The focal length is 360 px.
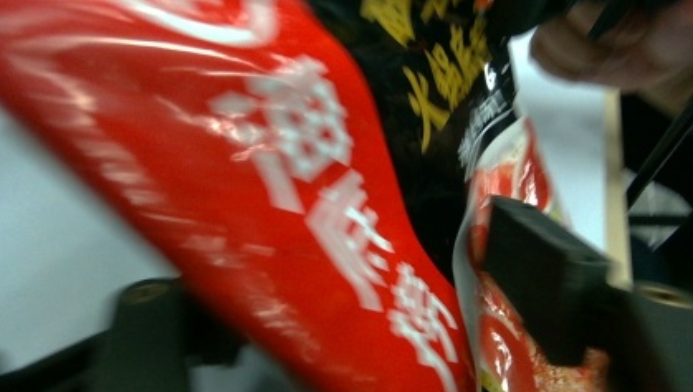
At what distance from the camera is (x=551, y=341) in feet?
0.230

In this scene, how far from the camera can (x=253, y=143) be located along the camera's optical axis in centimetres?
6.0

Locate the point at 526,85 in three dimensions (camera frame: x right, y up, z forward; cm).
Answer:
(16.0, 9.8, 31.7)

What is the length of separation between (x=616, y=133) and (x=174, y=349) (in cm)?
38.2

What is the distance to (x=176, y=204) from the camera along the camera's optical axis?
0.165 feet

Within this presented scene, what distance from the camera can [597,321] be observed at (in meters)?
0.068

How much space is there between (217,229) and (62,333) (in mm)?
91

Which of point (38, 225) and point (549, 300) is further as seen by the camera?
point (38, 225)

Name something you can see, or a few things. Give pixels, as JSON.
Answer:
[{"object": "packet", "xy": [310, 187]}]

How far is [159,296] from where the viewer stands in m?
0.062

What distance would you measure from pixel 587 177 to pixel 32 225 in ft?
1.030

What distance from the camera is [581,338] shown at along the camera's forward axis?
0.225 ft

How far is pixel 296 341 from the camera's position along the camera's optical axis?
5.6cm

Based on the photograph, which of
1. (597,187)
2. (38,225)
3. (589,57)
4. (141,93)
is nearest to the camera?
(141,93)

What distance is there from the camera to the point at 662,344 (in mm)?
52

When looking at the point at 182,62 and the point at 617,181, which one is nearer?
the point at 182,62

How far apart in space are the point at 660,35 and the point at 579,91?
198mm

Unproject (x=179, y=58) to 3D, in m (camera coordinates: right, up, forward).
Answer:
(-0.025, 0.021, 0.054)
